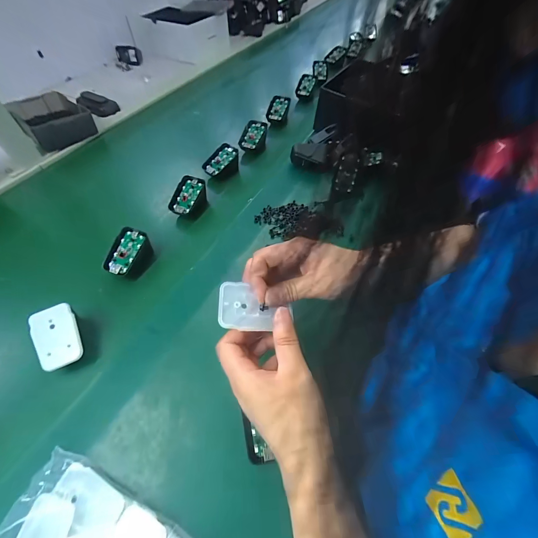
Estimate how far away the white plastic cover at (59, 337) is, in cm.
30.5
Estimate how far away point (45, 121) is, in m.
0.539
